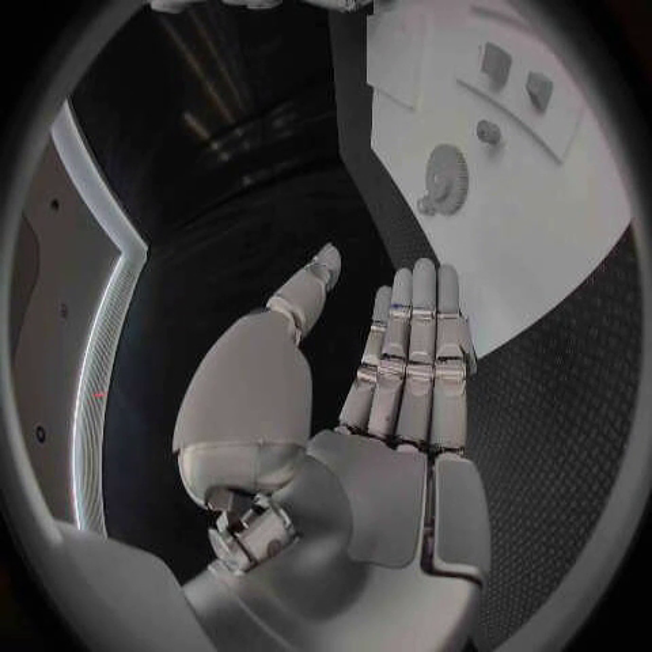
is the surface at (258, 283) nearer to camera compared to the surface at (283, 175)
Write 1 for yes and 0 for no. 1
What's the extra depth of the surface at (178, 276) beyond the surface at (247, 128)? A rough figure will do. 0.25 m farther.
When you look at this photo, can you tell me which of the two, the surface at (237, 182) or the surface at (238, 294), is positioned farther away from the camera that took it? The surface at (237, 182) lies farther out.
